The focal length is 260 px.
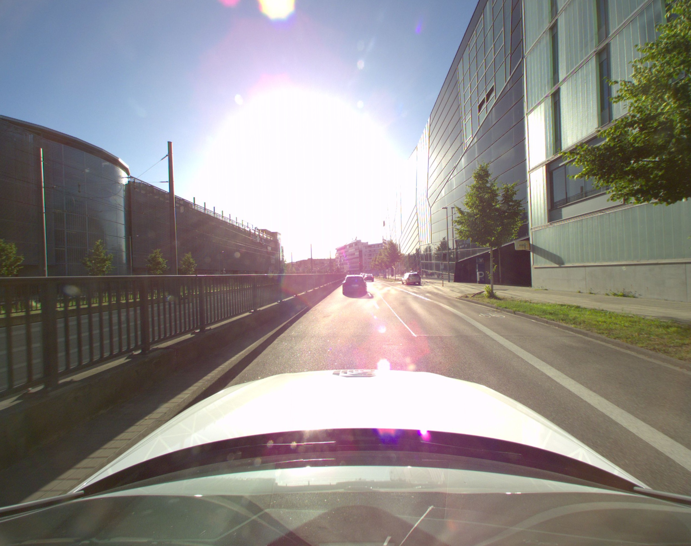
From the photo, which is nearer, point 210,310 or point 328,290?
point 210,310

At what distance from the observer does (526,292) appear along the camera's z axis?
14112 millimetres

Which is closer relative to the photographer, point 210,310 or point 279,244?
point 210,310

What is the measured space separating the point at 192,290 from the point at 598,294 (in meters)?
15.6

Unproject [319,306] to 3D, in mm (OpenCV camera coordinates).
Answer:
(-1396, 1577, 11678)

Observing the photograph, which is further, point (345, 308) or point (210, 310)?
point (345, 308)

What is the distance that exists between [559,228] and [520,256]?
35.5ft

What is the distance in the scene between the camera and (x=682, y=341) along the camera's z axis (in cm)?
491

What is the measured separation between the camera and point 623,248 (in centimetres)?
1086

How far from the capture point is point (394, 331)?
21.7 feet

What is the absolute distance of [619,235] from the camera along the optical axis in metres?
11.0

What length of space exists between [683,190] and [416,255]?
6210 centimetres

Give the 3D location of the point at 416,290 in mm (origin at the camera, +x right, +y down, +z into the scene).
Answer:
(5241, 1487, 20662)

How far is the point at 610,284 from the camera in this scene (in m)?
11.4

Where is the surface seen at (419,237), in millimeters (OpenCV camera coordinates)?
(12131, -5829, 45247)

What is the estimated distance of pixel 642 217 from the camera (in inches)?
398

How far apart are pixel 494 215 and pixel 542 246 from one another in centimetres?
577

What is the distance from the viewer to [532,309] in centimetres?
909

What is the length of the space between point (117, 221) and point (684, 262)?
7010 centimetres

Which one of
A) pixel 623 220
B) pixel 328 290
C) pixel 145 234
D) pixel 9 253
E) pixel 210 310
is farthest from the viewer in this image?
pixel 145 234

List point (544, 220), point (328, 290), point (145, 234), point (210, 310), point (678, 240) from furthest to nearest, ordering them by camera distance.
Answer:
point (145, 234) → point (328, 290) → point (544, 220) → point (678, 240) → point (210, 310)

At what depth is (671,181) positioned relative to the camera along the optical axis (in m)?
5.10

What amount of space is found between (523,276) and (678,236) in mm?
15681
